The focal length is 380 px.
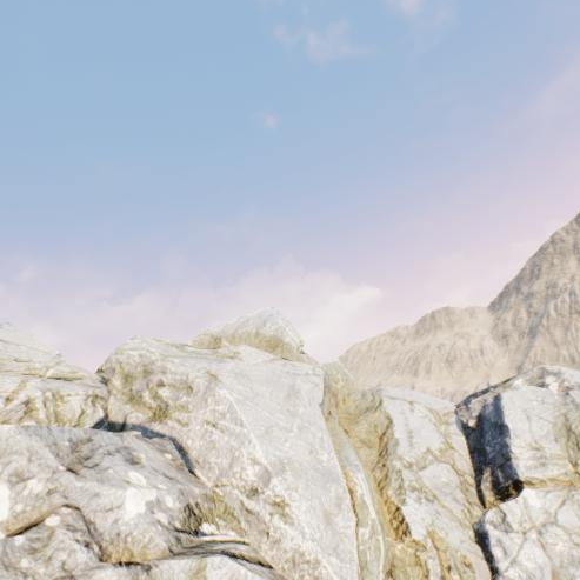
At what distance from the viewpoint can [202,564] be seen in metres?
6.45

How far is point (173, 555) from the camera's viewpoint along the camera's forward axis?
21.6ft

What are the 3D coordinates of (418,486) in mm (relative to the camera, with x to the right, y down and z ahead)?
(3376, 5219, 10216)

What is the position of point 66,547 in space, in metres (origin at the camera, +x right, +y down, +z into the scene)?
(-3.61, 4.16, 6.10)

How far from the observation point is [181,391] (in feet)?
34.4

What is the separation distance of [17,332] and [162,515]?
1092 centimetres

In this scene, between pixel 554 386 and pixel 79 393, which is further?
pixel 554 386

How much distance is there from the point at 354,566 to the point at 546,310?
276 feet

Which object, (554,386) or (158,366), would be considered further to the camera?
(554,386)

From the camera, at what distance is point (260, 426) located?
9.38m

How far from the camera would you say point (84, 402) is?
10.4 m

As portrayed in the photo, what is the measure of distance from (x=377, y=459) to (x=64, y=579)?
8.07 meters

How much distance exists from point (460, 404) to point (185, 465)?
12234 mm

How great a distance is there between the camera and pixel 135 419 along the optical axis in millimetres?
10419

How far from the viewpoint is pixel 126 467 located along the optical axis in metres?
7.79

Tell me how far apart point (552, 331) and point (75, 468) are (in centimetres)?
8165

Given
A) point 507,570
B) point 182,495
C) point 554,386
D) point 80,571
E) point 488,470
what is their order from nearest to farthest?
1. point 80,571
2. point 182,495
3. point 507,570
4. point 488,470
5. point 554,386

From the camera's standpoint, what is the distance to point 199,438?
9294mm

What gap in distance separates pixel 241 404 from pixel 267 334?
191 inches

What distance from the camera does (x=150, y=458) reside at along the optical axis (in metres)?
8.53

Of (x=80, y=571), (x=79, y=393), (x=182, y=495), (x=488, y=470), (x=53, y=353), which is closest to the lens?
(x=80, y=571)

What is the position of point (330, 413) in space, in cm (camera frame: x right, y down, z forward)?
(125, 397, 1221)

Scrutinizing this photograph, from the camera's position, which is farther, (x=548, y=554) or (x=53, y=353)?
(x=53, y=353)
